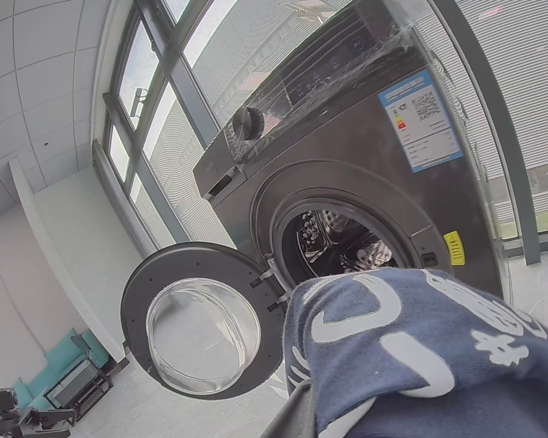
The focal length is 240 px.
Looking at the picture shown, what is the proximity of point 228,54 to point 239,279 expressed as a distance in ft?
4.601

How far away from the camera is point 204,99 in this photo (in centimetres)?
164.7

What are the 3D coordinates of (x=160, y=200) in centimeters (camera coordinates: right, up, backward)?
(-134.8, 23.7, -282.3)

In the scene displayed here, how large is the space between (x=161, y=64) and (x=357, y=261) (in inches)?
74.57

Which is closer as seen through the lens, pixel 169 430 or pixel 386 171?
pixel 386 171

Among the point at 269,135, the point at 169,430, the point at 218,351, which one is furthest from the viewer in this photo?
the point at 169,430

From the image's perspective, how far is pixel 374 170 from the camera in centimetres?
31.0

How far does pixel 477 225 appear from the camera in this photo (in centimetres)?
23.3

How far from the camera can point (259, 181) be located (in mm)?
481

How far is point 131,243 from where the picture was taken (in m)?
3.800

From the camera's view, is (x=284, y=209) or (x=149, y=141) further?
(x=149, y=141)

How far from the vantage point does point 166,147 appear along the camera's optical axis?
2.316 m

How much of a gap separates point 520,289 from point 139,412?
2221mm

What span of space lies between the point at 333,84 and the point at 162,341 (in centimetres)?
66.5

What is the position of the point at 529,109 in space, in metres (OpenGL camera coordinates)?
(0.845, 0.436, -0.508)

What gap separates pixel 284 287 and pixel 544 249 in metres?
1.049

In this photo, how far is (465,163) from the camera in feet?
0.726

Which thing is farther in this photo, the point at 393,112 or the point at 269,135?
the point at 269,135

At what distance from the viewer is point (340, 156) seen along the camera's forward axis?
1.108ft

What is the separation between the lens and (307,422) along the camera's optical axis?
0.055 metres

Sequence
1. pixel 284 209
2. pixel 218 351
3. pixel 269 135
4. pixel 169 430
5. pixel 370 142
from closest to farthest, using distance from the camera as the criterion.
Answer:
pixel 370 142, pixel 269 135, pixel 284 209, pixel 218 351, pixel 169 430

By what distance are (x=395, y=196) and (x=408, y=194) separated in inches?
0.86

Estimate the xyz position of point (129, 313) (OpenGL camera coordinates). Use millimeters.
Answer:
(-383, -226, -563)
